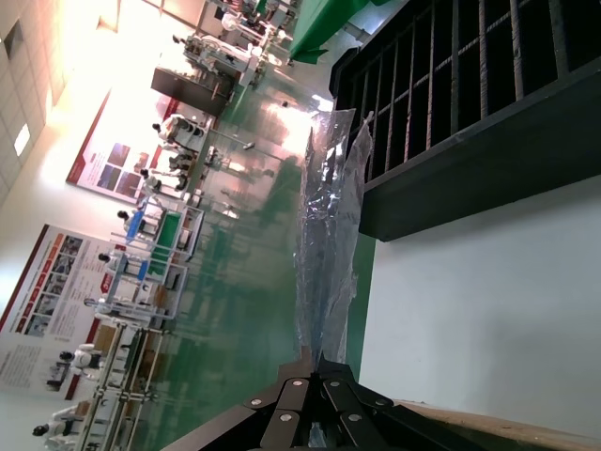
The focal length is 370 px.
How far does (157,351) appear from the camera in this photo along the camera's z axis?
236.09 inches

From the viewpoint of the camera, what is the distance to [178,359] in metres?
5.348

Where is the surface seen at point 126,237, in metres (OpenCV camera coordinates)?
(-2.700, 0.213, 5.770)

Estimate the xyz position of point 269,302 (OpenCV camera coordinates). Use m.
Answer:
(-0.249, 0.695, 3.276)

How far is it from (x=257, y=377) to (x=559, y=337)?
9.623ft

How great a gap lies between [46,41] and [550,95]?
7.491 meters

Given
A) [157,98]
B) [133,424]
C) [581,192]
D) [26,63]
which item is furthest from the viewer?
[157,98]

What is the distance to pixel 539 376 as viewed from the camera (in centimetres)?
37.7

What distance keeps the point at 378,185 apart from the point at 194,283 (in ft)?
19.534

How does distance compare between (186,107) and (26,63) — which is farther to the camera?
(186,107)

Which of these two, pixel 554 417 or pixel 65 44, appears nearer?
pixel 554 417

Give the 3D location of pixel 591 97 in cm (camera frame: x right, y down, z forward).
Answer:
(24.2, -10.4, 30.1)

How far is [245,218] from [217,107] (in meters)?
3.813

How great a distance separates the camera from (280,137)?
4443mm

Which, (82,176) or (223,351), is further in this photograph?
(82,176)

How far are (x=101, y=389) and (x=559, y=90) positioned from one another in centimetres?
670.7

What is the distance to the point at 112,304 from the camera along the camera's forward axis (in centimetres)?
585.4

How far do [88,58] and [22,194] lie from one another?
2979 millimetres

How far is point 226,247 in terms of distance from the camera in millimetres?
5082

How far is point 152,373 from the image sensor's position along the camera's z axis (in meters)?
5.943

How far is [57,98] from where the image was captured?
6846 millimetres

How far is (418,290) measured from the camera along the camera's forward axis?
1.841 ft

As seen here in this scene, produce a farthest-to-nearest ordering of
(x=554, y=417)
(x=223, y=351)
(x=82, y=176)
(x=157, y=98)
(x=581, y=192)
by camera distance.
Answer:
1. (x=157, y=98)
2. (x=82, y=176)
3. (x=223, y=351)
4. (x=581, y=192)
5. (x=554, y=417)
